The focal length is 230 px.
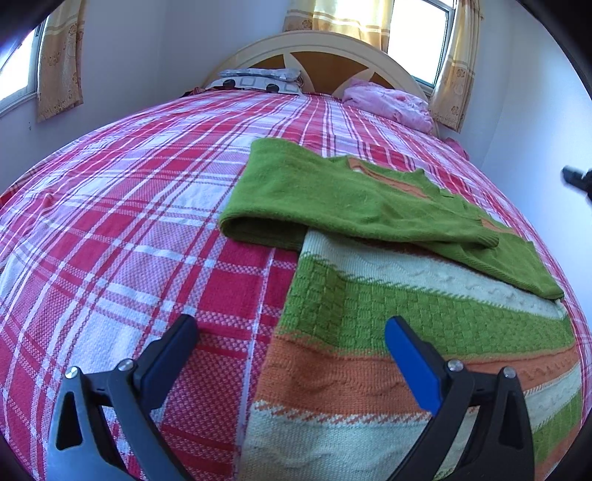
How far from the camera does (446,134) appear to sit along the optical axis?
1358mm

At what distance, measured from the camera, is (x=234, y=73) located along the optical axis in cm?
106.8

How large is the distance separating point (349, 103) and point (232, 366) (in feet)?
4.586

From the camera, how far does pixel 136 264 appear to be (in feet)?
0.424

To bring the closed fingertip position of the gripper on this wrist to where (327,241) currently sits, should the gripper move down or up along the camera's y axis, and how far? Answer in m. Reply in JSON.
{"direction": "up", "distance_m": 0.043}

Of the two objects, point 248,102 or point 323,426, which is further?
point 248,102

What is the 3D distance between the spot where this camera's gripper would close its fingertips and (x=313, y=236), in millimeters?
54

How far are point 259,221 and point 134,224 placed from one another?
0.353ft

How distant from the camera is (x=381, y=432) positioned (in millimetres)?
73

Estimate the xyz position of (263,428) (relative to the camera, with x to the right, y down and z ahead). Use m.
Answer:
(-0.010, 0.071, 0.071)

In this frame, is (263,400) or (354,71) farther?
(354,71)

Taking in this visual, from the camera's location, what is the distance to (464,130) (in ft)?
4.223

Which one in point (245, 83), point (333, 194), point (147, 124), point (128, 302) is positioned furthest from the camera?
point (245, 83)

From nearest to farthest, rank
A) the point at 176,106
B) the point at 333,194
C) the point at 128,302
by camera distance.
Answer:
1. the point at 128,302
2. the point at 333,194
3. the point at 176,106

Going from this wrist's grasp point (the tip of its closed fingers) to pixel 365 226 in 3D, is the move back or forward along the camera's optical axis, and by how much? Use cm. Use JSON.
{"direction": "forward", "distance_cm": 3.1}

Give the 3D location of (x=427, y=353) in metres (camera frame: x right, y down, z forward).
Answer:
(0.055, 0.040, 0.073)

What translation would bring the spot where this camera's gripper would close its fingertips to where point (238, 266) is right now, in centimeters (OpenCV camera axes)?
(-3.2, -2.6, 1.3)

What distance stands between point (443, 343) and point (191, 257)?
6.90 inches

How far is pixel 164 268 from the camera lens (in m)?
0.132

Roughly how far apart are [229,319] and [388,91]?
1558mm

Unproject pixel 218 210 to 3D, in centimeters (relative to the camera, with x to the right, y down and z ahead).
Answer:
(-6.0, -3.6, 18.4)

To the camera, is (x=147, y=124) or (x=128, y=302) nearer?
(x=128, y=302)

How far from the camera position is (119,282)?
0.381ft

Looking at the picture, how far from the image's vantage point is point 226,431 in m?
0.074

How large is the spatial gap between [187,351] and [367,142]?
0.509m

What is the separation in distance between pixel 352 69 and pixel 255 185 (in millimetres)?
1672

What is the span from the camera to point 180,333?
0.286 feet
